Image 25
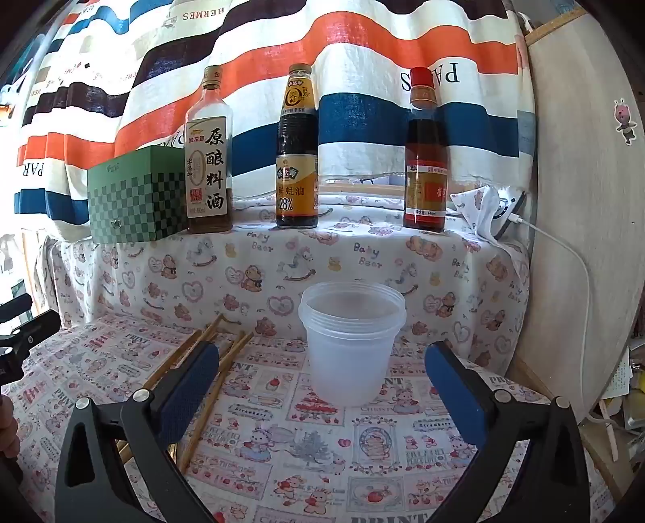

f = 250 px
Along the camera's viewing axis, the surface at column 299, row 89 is twenty-seven centimetres out.
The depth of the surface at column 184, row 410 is six centimetres.
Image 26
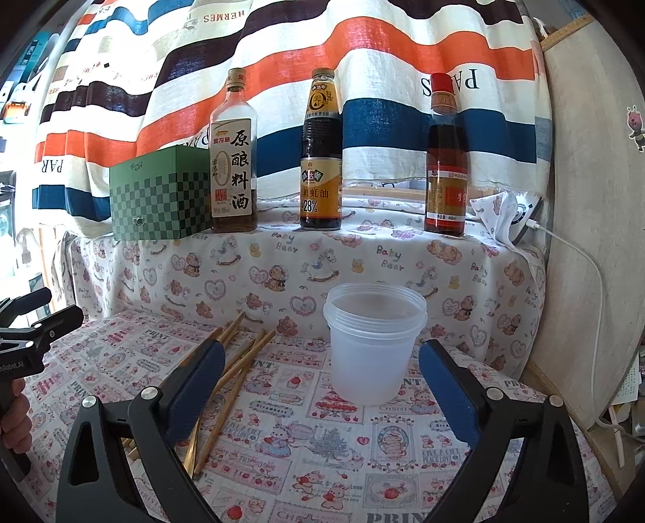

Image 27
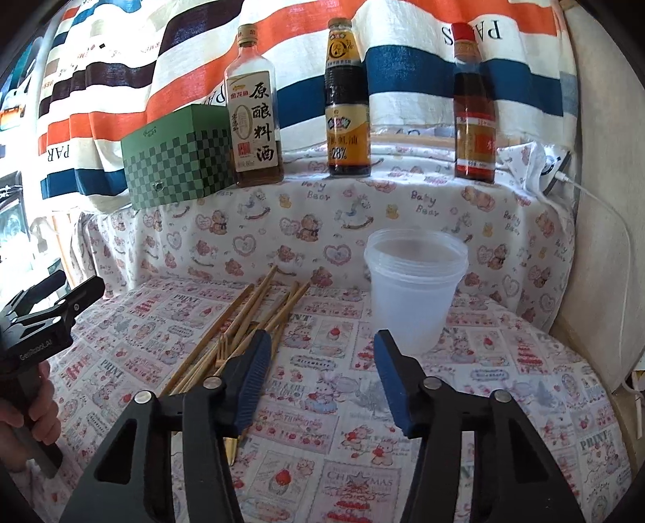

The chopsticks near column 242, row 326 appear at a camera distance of twenty-seven centimetres.
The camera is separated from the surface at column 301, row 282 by thirty-five centimetres.
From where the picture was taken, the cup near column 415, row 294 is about nineteen centimetres away.
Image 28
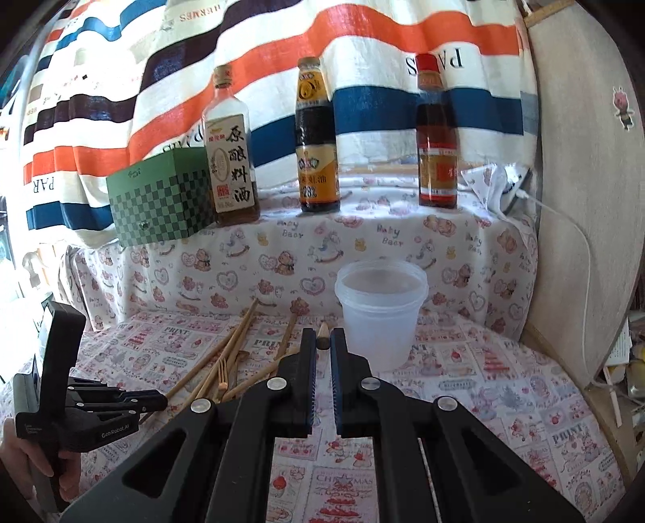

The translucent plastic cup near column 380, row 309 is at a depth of twenty-one centimetres.
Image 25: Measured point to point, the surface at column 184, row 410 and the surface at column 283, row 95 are thirty-nine centimetres apart.
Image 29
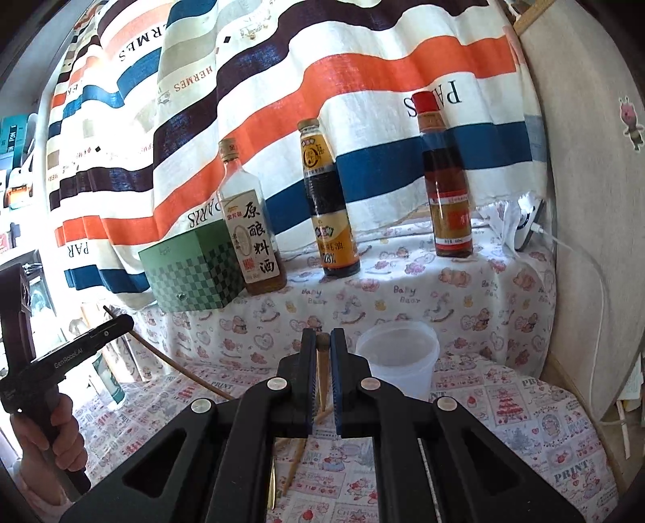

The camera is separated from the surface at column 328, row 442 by twenty-five centimetres.
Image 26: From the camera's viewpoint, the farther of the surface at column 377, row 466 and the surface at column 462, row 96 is the surface at column 462, row 96.
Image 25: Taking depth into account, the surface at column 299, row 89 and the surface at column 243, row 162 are fourteen centimetres apart.
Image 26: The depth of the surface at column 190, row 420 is six centimetres.
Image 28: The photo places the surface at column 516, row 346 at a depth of twenty-six centimetres.
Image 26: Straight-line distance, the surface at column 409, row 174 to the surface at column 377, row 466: thirty-four centimetres.
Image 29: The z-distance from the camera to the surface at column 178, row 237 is thirty-four centimetres.
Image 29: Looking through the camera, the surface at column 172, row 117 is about thirty-three centimetres away.
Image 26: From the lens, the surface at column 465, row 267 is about twenty-eight centimetres away.
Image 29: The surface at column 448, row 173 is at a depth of thirty centimetres.
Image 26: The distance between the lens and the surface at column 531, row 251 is twenty-six centimetres.
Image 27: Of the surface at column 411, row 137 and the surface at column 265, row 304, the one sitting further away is the surface at column 411, row 137.
